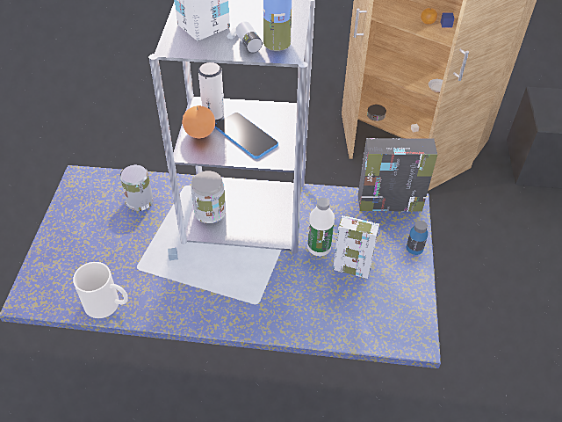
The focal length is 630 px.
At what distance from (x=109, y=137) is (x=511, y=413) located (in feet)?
6.48

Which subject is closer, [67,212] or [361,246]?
[361,246]

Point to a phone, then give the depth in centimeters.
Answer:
(246, 135), 146.3 centimeters

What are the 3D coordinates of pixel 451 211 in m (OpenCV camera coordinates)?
(0.685, 0.002, 2.582)

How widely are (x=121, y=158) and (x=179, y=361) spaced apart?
41.23 inches

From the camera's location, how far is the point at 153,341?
2.17 meters

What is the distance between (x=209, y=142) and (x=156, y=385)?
0.98m

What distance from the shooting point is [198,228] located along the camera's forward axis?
5.424ft

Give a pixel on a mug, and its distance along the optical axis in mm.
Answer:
(99,298), 1421 mm

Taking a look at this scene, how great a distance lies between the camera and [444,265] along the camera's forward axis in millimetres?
2401

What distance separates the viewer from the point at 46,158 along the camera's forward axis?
108.66 inches

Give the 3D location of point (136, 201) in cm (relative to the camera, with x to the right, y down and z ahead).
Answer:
(-38.5, -2.5, 166.8)

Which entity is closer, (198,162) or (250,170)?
(198,162)

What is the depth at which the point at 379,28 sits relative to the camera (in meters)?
2.82

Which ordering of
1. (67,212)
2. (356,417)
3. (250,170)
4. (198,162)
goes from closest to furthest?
(198,162) → (67,212) → (356,417) → (250,170)

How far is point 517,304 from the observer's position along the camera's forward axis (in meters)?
2.29

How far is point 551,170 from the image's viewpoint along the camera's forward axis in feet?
8.54

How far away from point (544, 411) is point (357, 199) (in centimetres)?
95.0

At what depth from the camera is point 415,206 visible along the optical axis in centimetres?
169.6

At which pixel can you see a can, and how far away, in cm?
(136, 187), 163.0 cm
